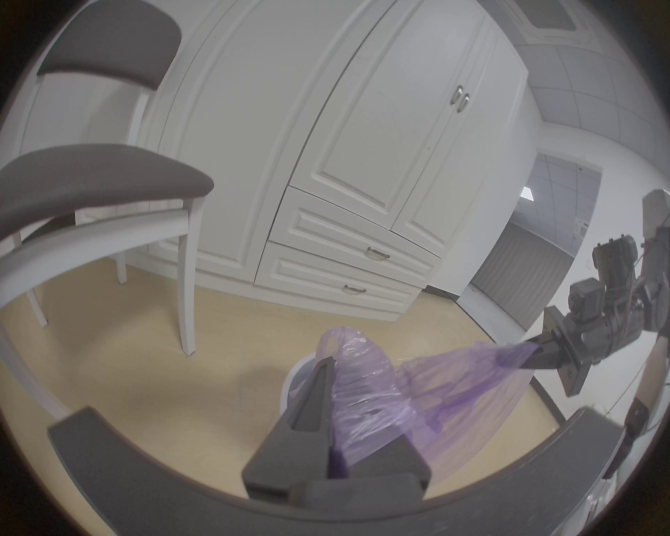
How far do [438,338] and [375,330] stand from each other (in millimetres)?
575

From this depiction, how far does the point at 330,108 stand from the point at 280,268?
0.529 meters

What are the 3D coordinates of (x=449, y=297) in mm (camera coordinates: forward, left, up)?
(2083, -1478, -365)

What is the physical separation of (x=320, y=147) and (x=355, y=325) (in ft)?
2.398

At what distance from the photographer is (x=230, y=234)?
1.686ft

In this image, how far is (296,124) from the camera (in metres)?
0.402

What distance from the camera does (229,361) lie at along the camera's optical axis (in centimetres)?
42.2

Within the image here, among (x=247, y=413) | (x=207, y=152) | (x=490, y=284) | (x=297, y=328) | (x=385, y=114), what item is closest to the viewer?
(x=247, y=413)

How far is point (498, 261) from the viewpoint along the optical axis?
4.794 meters

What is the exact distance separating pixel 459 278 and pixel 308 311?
202.8cm

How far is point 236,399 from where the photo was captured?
344 mm

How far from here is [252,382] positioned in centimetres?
40.3

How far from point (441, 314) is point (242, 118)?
1.882m

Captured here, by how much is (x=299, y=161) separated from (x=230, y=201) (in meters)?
0.231

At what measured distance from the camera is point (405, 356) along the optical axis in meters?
0.784

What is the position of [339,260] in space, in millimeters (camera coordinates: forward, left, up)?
(669, -15, 30)

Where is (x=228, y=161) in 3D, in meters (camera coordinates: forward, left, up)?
(0.405, 0.289, 0.293)

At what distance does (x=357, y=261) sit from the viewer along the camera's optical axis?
2.273ft

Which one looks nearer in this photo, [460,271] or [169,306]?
[169,306]

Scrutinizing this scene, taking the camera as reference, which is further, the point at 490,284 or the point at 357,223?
the point at 490,284

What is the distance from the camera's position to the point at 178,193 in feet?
0.558

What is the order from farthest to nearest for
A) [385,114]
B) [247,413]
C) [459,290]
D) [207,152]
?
1. [459,290]
2. [385,114]
3. [207,152]
4. [247,413]

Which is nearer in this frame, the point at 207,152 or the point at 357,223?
the point at 207,152
